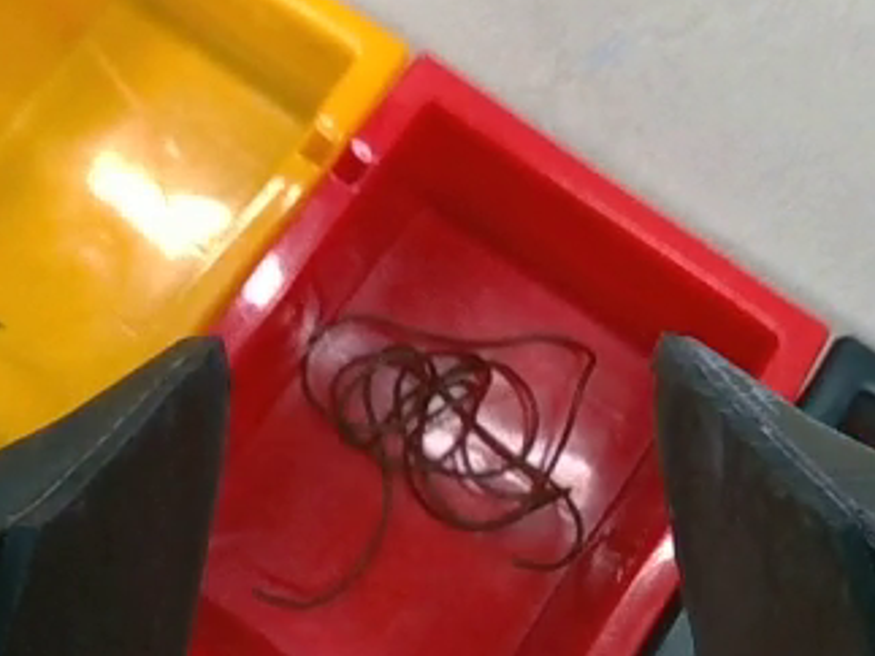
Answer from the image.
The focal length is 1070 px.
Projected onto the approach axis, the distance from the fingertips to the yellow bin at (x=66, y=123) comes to 16 cm.
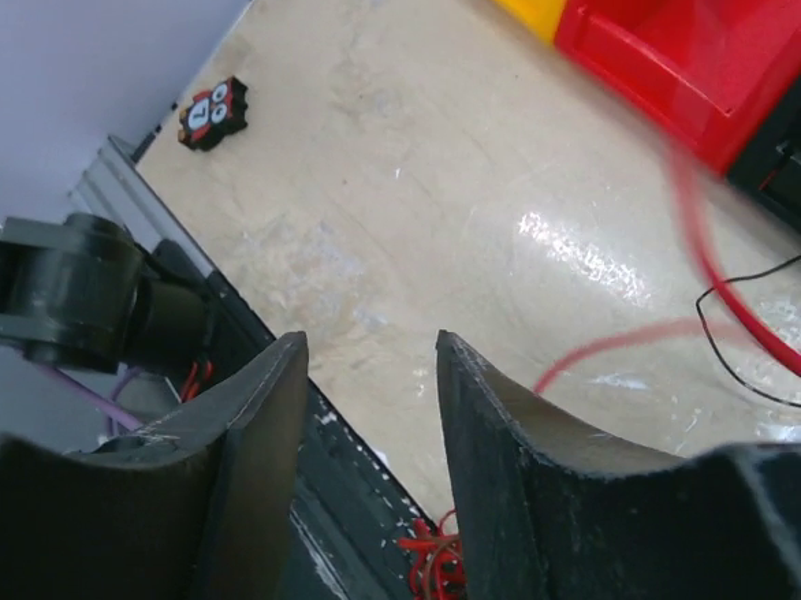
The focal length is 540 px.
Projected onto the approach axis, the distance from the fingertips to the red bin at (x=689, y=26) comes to 21 cm.
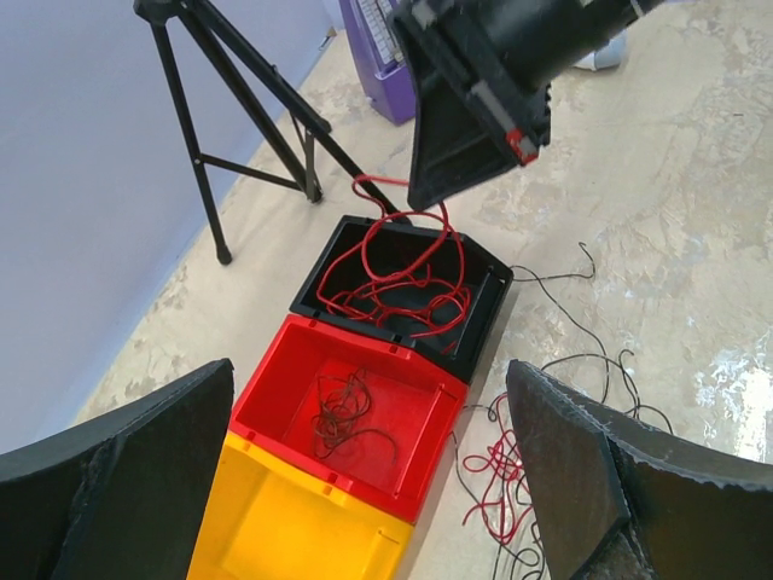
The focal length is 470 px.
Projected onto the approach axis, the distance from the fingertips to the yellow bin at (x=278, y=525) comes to 5 cm.
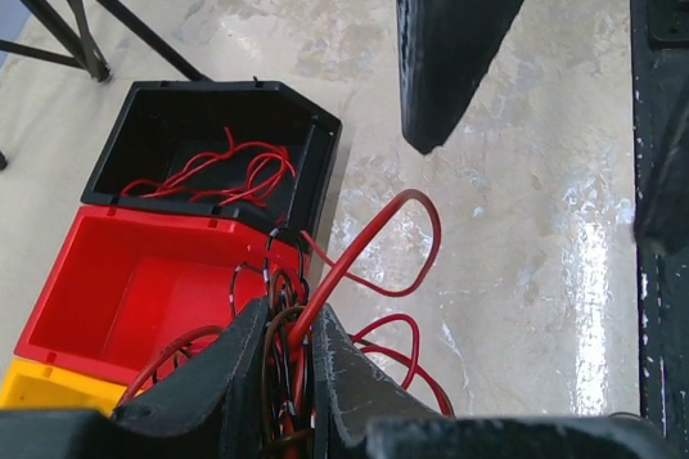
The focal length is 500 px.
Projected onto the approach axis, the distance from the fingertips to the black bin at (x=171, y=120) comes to 30 cm.
